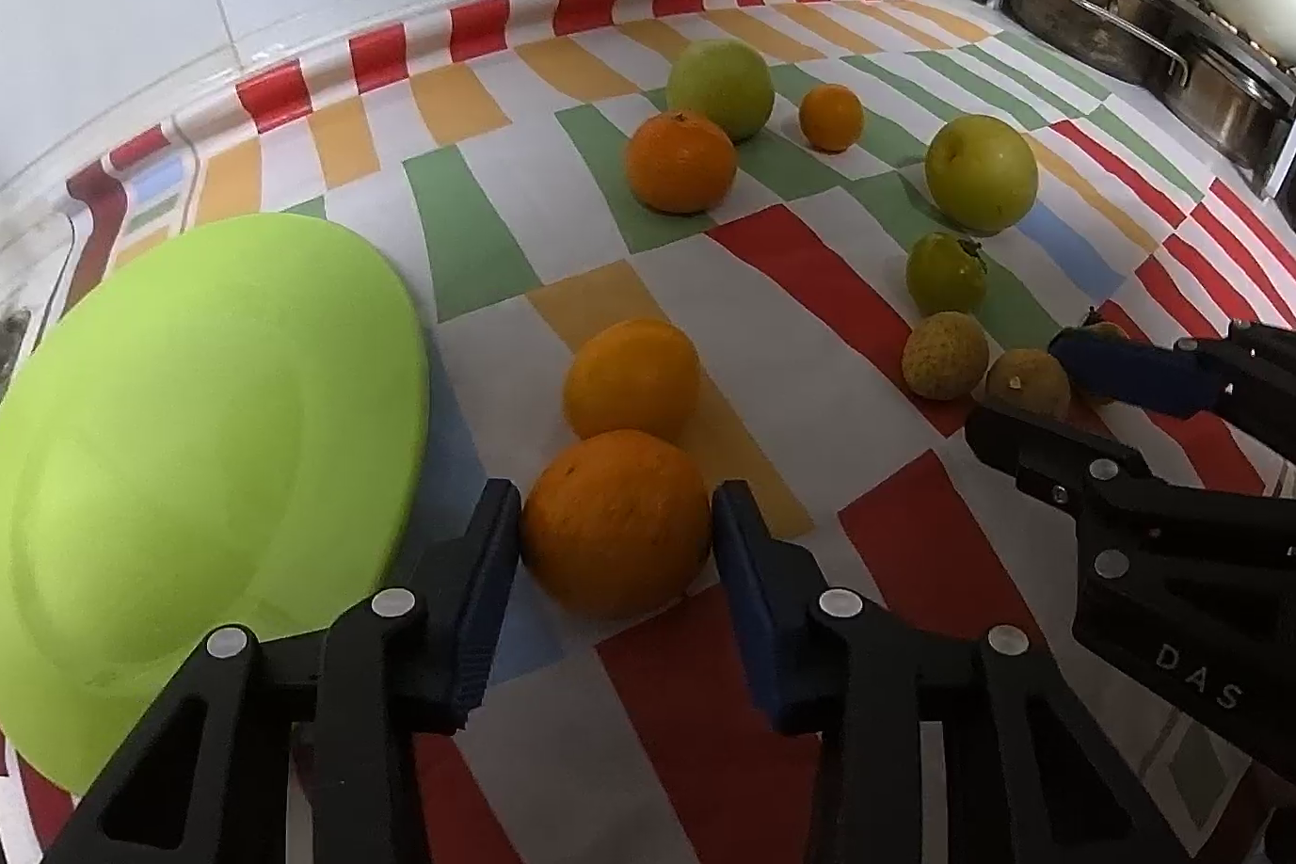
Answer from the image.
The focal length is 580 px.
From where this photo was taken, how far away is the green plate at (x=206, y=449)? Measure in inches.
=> I'd say 5.8 in.
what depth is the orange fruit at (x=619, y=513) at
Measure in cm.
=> Somewhere near 10.4 cm.
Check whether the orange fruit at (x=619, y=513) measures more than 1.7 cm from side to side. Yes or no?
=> yes
